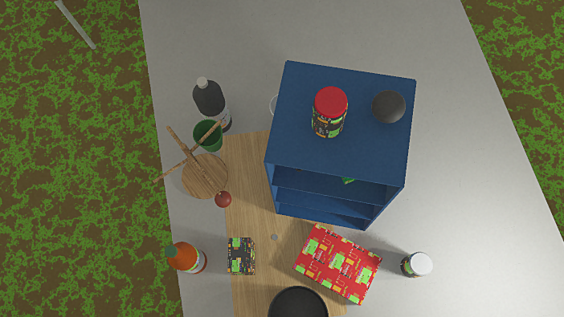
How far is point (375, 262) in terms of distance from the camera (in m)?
1.409

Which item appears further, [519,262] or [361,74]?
[519,262]

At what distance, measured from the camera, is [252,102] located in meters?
1.615

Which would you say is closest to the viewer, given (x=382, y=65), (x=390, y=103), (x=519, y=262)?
(x=390, y=103)

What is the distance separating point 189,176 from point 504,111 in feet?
3.501

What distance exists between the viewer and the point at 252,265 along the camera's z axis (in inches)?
54.16

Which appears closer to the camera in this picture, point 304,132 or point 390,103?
point 390,103

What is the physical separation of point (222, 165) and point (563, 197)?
1633 millimetres

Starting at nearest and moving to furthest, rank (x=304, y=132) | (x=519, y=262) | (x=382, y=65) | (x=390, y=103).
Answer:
(x=390, y=103), (x=304, y=132), (x=519, y=262), (x=382, y=65)

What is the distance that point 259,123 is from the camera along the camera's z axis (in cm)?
159.1

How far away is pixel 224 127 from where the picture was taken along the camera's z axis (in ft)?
5.070

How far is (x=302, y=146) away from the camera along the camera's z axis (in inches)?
37.58

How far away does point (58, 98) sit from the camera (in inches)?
95.86

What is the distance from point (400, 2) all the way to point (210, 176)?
37.09 inches

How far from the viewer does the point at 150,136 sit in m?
2.353

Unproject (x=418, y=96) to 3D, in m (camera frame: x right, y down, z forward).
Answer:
(0.465, -0.211, 1.601)

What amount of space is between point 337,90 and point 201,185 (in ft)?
2.577

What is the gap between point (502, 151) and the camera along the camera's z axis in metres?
1.534

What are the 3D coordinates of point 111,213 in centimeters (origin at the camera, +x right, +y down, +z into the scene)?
(-82.8, 26.9, 224.0)

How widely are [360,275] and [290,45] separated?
2.721ft

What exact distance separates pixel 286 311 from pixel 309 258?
0.170m

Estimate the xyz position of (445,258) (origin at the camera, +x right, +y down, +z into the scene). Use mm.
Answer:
(493, 303, 1441)
